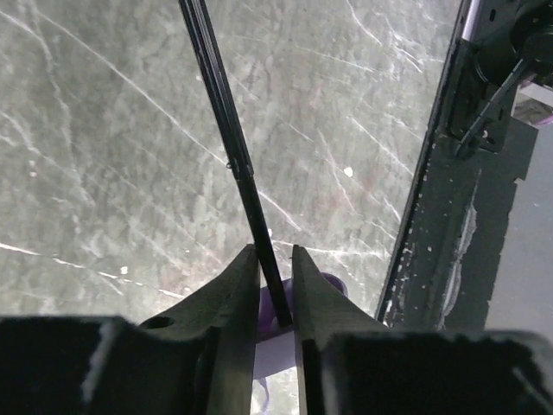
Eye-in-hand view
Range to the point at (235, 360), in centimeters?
7.8 centimeters from the camera.

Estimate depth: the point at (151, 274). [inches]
It's roughly 14.3 inches from the lens.

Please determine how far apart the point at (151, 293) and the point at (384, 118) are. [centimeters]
Looks like 30.2 centimeters.

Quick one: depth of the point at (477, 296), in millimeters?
Estimated at 401 millimeters.

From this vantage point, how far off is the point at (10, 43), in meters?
0.360 meters or so.

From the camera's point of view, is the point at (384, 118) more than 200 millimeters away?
yes

